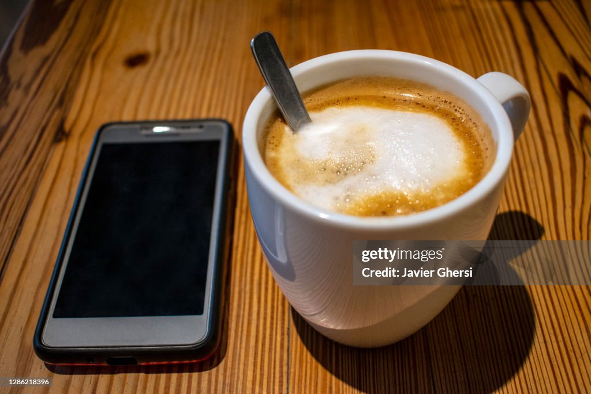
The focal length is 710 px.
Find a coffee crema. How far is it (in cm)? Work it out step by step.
Location: (379, 147)
Edge pixels: (264, 151), (493, 144)
Apparent size = √((493 - 264)² + (151 - 144)²) = 229 px
True size ≈ 8.8 cm
Distance from the camera = focal length × true size / apparent size = 710 × 8.8 / 229 = 27.3 cm
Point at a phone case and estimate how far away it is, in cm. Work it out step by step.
Location: (148, 351)
Edge pixels: (100, 364), (235, 140)
Apparent size = √((235 - 100)² + (364 - 140)²) = 262 px
True size ≈ 10.7 cm
Distance from the camera = focal length × true size / apparent size = 710 × 10.7 / 262 = 29.0 cm
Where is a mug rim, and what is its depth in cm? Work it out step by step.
Location: (396, 219)
Edge pixels: (244, 151), (512, 148)
Apparent size = √((512 - 244)² + (151 - 148)²) = 268 px
True size ≈ 9.1 cm
Distance from the camera = focal length × true size / apparent size = 710 × 9.1 / 268 = 24.1 cm
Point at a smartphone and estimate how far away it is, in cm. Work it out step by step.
Location: (143, 247)
Edge pixels: (103, 363), (188, 121)
Apparent size = √((188 - 103)² + (363 - 121)²) = 256 px
True size ≈ 11.6 cm
Distance from the camera = focal length × true size / apparent size = 710 × 11.6 / 256 = 32.2 cm
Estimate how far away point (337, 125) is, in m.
0.287
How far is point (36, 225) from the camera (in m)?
0.349
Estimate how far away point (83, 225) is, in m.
0.335
